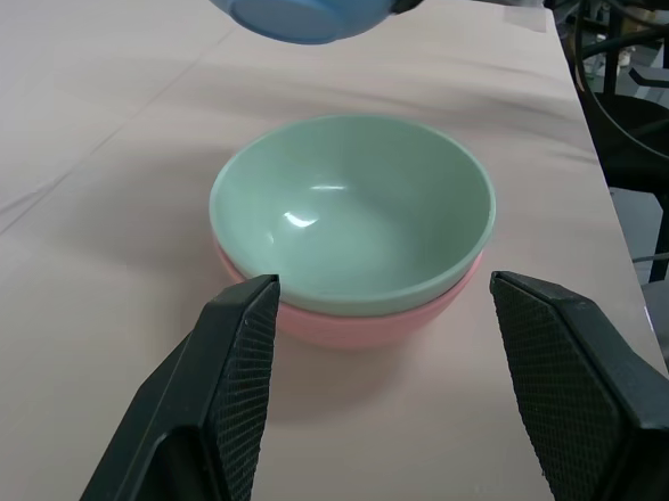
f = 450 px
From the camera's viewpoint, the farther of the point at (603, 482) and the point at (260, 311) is the point at (260, 311).
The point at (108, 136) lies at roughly 34.6 centimeters from the camera.
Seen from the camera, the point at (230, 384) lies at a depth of 6.7 centimeters.
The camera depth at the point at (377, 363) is 19.8 centimeters.
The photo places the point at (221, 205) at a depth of 21.6 centimeters.
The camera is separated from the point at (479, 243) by 19.4 centimeters.
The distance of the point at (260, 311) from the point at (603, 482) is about 6.0 centimeters.
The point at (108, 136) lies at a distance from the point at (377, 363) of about 27.9 centimeters.
